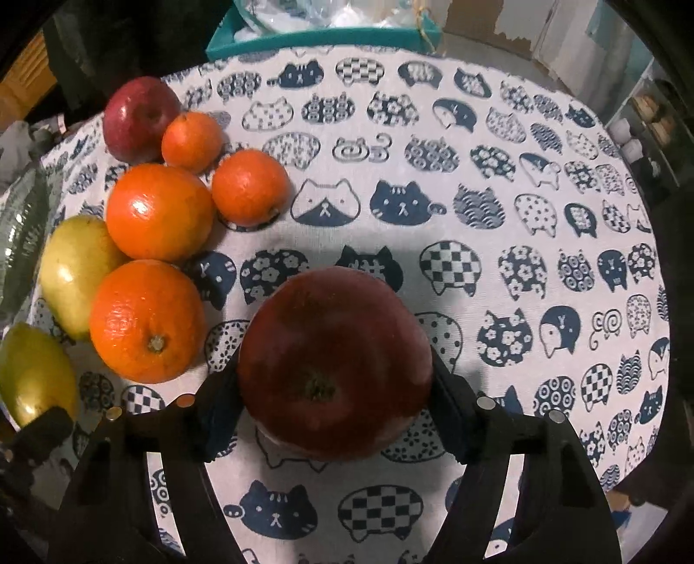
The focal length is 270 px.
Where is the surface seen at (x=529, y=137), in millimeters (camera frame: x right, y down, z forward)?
(174, -128, 167)

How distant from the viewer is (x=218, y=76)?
179 mm

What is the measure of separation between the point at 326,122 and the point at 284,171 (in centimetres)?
7.4

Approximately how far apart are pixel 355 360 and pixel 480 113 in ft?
0.745

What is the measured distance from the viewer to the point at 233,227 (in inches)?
6.19

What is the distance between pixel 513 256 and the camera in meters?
0.146

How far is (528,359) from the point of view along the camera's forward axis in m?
0.126

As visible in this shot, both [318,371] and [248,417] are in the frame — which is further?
[248,417]

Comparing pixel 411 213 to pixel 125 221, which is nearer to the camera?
pixel 125 221

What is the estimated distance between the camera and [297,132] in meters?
0.175

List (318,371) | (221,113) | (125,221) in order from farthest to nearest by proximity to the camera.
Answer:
1. (221,113)
2. (125,221)
3. (318,371)

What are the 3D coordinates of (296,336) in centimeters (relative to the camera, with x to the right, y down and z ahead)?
(-1.0, 1.5, 7.0)

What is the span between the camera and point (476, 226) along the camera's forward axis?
15.3cm

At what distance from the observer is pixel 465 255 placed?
0.148 meters

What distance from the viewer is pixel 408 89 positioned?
0.574 ft

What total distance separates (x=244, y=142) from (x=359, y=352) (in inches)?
7.04

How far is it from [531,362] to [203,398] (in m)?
0.169

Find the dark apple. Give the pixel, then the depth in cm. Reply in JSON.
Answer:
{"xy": [334, 369], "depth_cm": 6.7}
